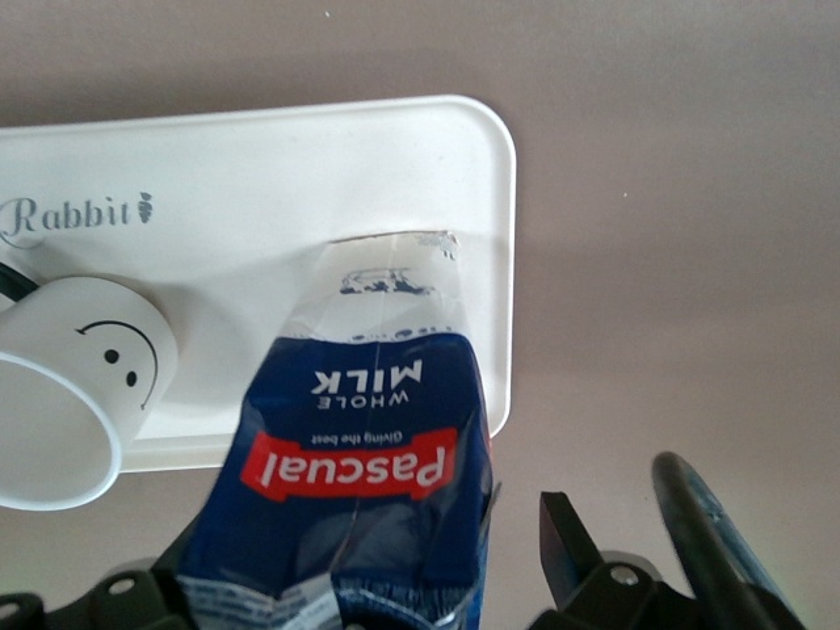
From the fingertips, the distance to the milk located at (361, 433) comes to 5.0cm.
